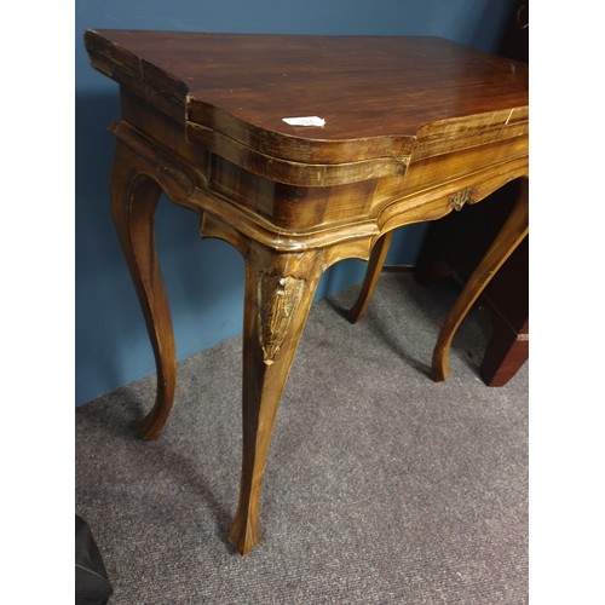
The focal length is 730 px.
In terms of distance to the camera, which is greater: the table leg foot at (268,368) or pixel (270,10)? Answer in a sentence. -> Measured from the camera, the farther of the table leg foot at (268,368) and pixel (270,10) is pixel (270,10).
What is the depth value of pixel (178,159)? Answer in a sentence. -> The z-distance from the camera to pixel (178,159) is 121 cm.
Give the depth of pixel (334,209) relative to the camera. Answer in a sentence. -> Pixel (334,209) is at a depth of 112 cm.
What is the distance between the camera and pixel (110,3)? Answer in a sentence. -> Pixel (110,3) lies at roughly 139 cm from the camera.
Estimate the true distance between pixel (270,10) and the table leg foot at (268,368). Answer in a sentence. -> As the crow flies, pixel (270,10) to the table leg foot at (268,368) is 90 cm.
